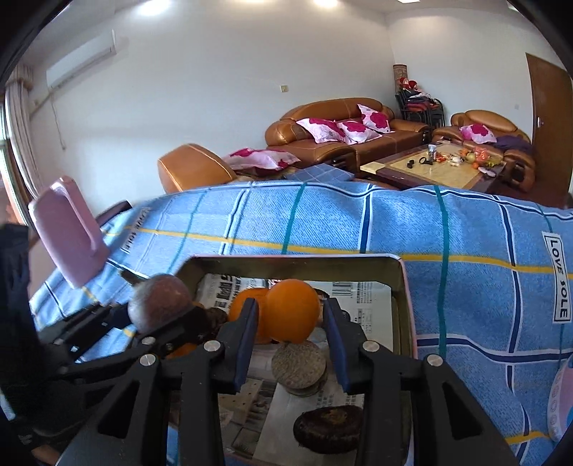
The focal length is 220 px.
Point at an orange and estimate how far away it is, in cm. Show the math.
Location: (293, 303)
Opposite edges: (286, 341), (297, 279)
Apparent span = sqrt((297 - 286)^2 + (341 - 279)^2) = 63 px
Physical span: about 3.2 cm
Distance from the camera = focal length * physical span / apparent span = 220 * 3.2 / 63 = 11.2 cm
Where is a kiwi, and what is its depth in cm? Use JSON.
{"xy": [331, 429], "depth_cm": 8.1}
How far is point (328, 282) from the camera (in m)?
0.192
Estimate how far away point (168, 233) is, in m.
0.301
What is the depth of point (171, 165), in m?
1.032
